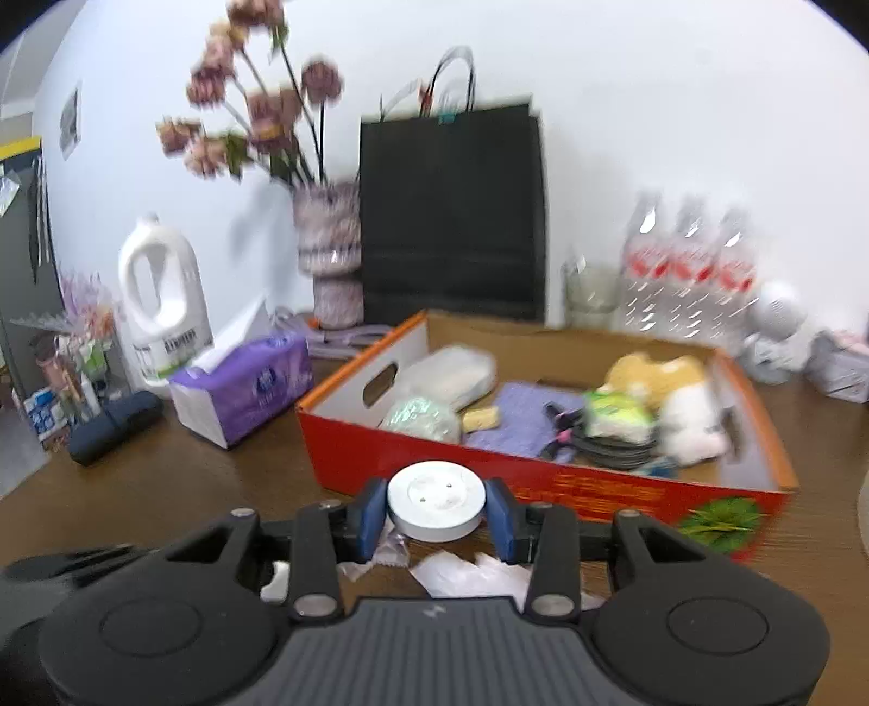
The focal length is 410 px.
1. If a camera's view just spans the purple tissue box at (264, 376), would the small white cap at (435, 498) at that same distance fit inside it too?
yes
2. With a close-up lens at one fixed working distance, which of the purple tissue box at (264, 376) or the small white cap at (435, 498) would take less scanning to image completely?
the small white cap
3. Is the strip of image to the left of the purple tissue box at (264, 376) wider than the strip to its right?
no
